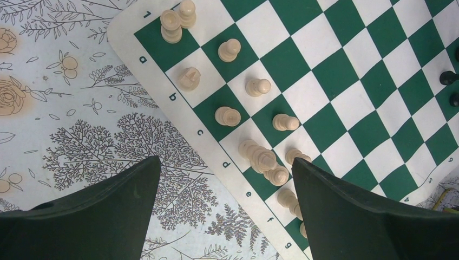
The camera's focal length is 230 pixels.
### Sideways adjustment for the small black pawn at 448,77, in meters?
right 0.239 meters

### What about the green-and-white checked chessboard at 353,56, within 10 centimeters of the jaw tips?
no

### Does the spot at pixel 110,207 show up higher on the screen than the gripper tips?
no

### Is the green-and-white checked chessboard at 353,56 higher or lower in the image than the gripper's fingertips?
higher

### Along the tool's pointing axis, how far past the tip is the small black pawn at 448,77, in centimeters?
12.6 centimeters

